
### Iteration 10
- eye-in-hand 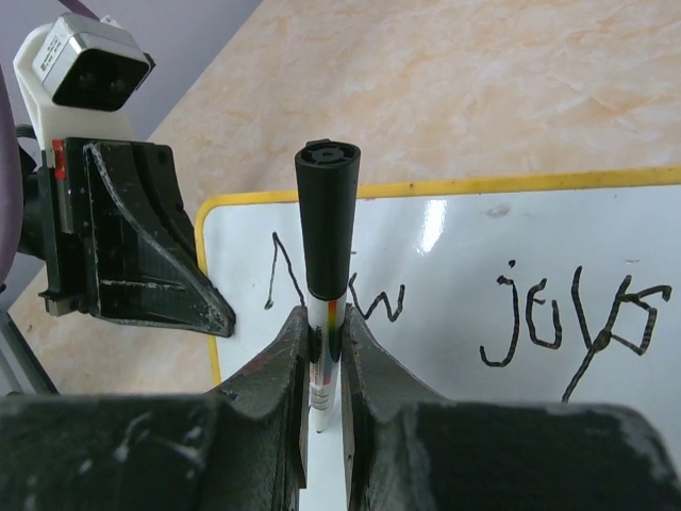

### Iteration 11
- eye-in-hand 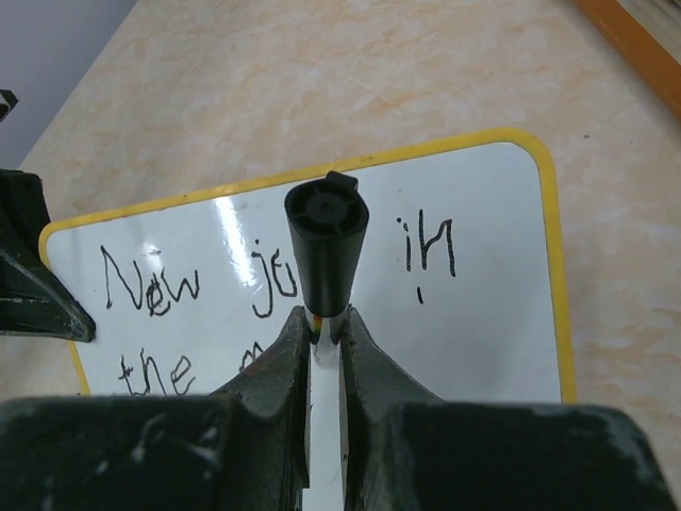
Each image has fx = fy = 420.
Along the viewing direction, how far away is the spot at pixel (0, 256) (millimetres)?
Roughly 262 millimetres from the viewpoint.
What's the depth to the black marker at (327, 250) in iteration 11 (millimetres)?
74 millimetres.
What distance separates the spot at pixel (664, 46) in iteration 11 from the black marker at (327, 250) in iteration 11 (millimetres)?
Somewhere around 382 millimetres.
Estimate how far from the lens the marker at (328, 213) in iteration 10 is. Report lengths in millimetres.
Its depth is about 85 millimetres.
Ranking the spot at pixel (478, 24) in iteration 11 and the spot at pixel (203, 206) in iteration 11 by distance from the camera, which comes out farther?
The spot at pixel (478, 24) in iteration 11 sits farther back.
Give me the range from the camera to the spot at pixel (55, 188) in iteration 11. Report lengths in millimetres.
The spot at pixel (55, 188) in iteration 11 sits about 564 millimetres away.
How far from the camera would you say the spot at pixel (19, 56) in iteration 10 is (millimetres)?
208 millimetres, roughly.
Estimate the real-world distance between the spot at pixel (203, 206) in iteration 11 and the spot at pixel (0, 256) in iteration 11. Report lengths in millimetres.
Roughly 152 millimetres.
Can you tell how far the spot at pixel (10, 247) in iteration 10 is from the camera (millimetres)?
The depth is 157 millimetres.
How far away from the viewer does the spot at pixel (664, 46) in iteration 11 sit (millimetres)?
It's about 315 millimetres away.
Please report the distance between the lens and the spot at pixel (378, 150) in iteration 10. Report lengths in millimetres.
That's 400 millimetres.
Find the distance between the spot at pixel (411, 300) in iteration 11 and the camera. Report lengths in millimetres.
194 millimetres.
